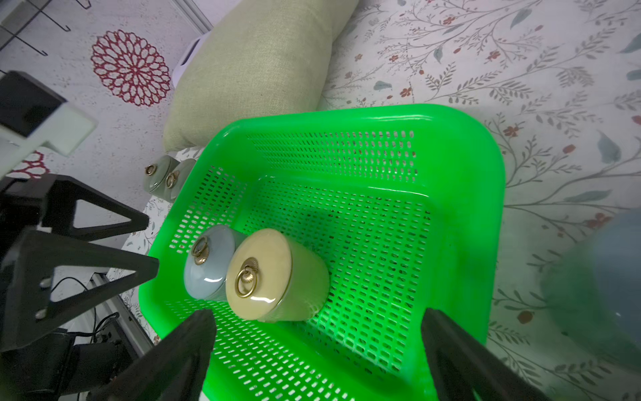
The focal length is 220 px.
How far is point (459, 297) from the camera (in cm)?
14.0
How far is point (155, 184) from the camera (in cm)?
43.2
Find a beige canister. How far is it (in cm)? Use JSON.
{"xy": [277, 284], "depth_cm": 19.3}
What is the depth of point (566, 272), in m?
0.18
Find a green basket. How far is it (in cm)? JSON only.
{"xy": [381, 184], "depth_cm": 28.1}
